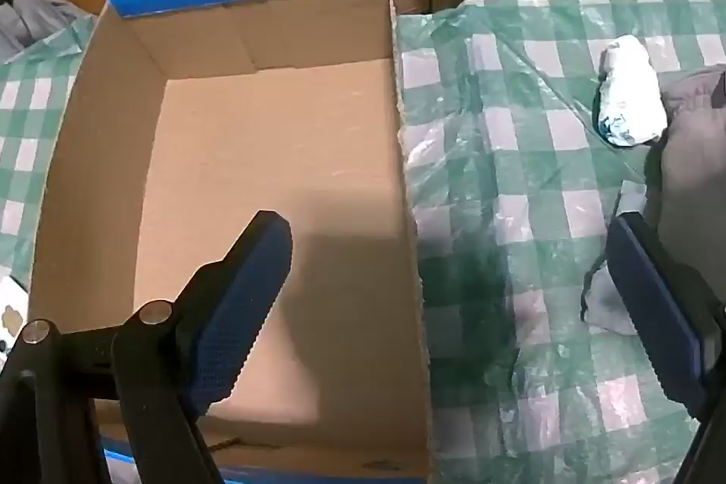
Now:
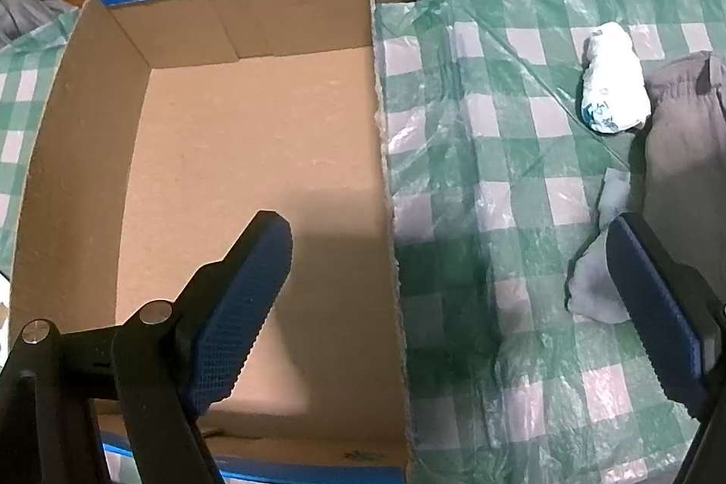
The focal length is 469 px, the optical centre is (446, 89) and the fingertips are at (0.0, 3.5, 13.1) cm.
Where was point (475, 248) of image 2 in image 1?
[494, 261]
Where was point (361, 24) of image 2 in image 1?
[381, 37]
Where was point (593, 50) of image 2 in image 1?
[610, 62]
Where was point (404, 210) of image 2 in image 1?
[424, 222]
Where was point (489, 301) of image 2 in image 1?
[507, 313]
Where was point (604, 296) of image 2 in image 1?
[619, 307]
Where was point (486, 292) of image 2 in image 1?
[504, 304]
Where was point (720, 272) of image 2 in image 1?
out of view
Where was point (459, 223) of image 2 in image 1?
[478, 236]
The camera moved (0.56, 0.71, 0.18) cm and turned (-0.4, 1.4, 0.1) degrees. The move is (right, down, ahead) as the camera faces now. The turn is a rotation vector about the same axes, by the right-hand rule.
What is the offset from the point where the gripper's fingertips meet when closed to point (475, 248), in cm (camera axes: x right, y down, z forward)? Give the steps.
In image 1: (494, 261)
Lens distortion: small
With the camera's turn undone = (494, 261) rotated by (0.4, -1.4, -0.1) degrees = (483, 257)
Shift in y = 257 − 248 = 9 px, too small to triangulate
Depth by eye ≈ 28.8 cm
Right of the camera ≈ 1.9 cm
Down from the camera ≈ 10.2 cm
Offset = (right, down, depth) − fingertips = (1.9, 10.2, 28.8) − (0.0, 3.5, 13.1) = (1.9, 6.7, 15.7) cm
Between the fingers? no
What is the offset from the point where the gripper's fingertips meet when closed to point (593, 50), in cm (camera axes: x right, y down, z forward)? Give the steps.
In image 1: (610, 62)
Lens distortion: small
With the camera's turn undone = (610, 62) rotated by (0.4, -1.4, -0.1) degrees = (597, 59)
Shift in y = 59 − 50 = 9 px, too small to triangulate
Depth by eye ≈ 36.0 cm
Right of the camera ≈ 11.7 cm
Down from the camera ≈ -3.1 cm
Offset = (right, down, depth) − fingertips = (11.7, -3.1, 36.0) − (0.0, 3.5, 13.1) = (11.7, -6.6, 22.9) cm
Between the fingers? no
